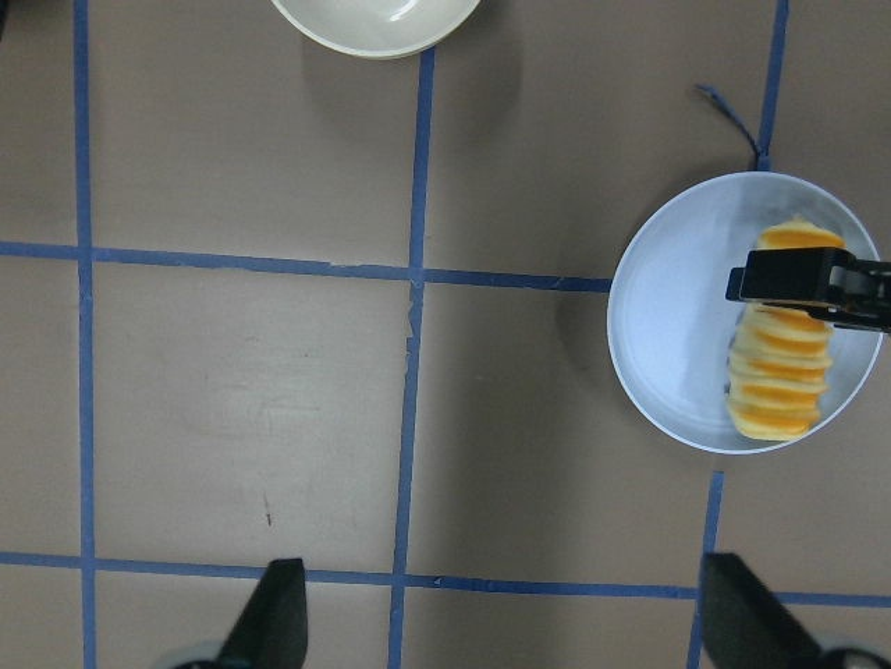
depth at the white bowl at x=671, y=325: 47.9 cm.
